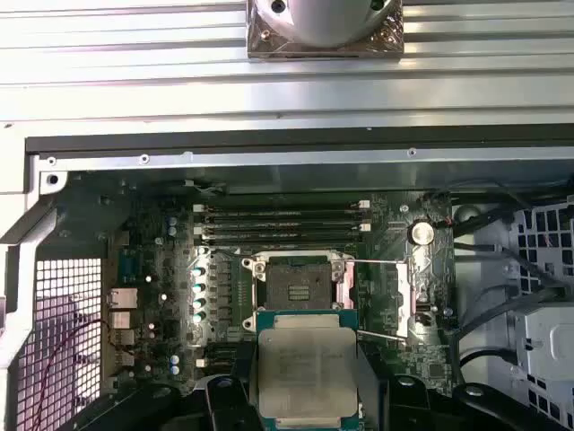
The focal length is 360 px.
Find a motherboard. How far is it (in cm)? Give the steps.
Position in the image: (200, 260)
Opposite edges: (110, 291), (454, 293)
Size in pixels = √((454 − 110)² + (293 − 291)²) = 344 px
Real size ≈ 30.1 cm
Distance from the camera = focal length × real size ÷ size in pixels = 360 × 30.1 ÷ 344 = 31.5 cm
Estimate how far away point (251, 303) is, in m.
0.322
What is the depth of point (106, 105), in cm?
36.5
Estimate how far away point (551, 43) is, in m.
0.362
